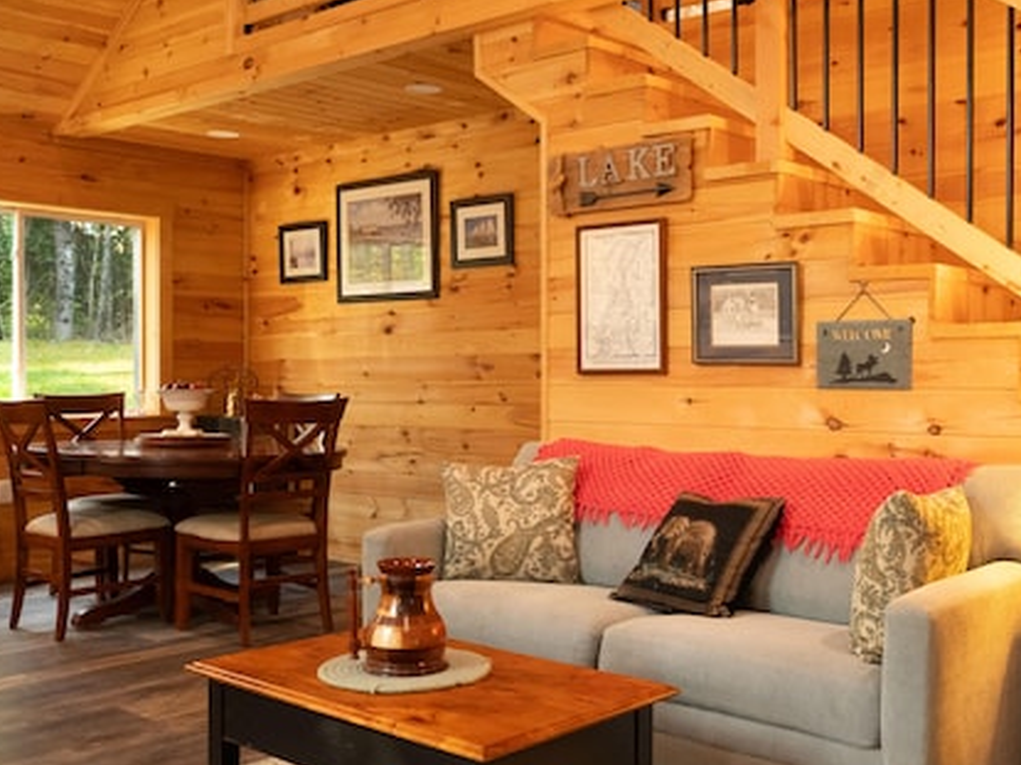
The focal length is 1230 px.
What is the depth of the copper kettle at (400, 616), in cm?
249.8
